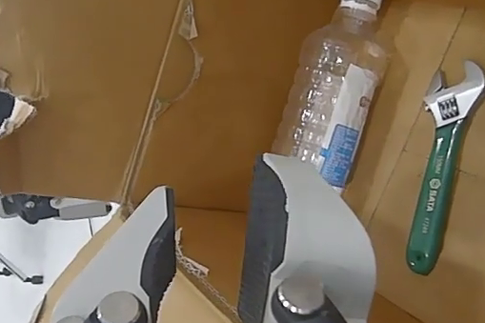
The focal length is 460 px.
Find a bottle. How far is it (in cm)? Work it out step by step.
Pixel: (330, 90)
Edge pixels: (297, 67), (377, 93)
Span in pixels = √((377 − 297)² + (93 − 67)²) = 84 px
Physical span ≈ 6.9 cm
Depth = focal length × physical span ÷ span in pixels = 460 × 6.9 ÷ 84 = 37.8 cm
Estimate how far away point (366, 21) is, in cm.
36.5
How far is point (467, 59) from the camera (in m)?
0.321
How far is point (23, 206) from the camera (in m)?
0.447
